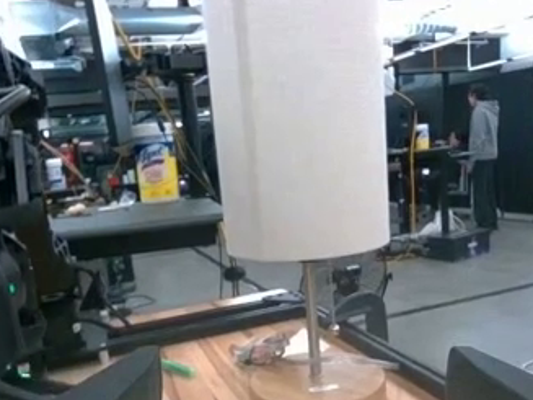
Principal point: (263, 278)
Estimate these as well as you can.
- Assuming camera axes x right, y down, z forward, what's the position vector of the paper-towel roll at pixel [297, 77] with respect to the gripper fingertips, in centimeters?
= 2.0, -17.0, 28.6
